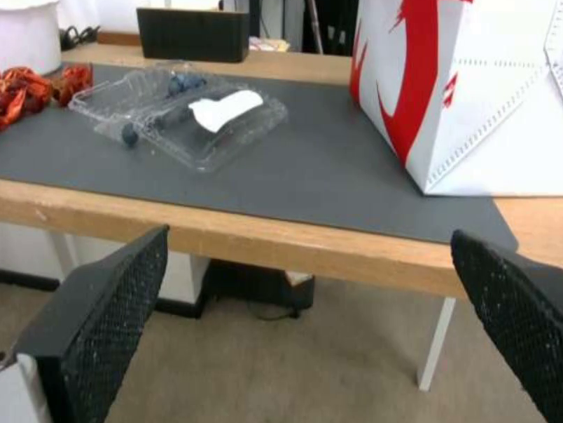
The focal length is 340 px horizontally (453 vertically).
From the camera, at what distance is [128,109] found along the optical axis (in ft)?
1.548

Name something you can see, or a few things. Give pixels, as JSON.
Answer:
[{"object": "container", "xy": [142, 104]}]

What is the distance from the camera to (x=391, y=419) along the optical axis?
104.1 centimetres

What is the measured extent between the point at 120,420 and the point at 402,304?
1082 millimetres

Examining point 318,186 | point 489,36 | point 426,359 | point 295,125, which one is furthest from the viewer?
point 426,359

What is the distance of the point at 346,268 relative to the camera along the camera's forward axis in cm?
26.5

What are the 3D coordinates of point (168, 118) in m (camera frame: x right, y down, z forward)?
(-0.129, -0.079, 0.384)

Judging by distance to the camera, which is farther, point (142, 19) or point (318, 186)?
point (142, 19)

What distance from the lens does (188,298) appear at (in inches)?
49.75

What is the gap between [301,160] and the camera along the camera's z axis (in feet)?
1.241

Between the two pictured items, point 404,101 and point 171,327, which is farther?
point 171,327

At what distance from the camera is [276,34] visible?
189.8 centimetres

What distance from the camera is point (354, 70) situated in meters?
0.512

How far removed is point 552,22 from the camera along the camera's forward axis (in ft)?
0.891

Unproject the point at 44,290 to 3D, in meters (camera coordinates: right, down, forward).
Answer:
(-1.001, 0.249, 1.401)

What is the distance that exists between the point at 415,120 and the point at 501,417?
107.1 cm

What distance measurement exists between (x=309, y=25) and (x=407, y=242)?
8.874 ft

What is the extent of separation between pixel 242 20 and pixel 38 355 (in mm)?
740
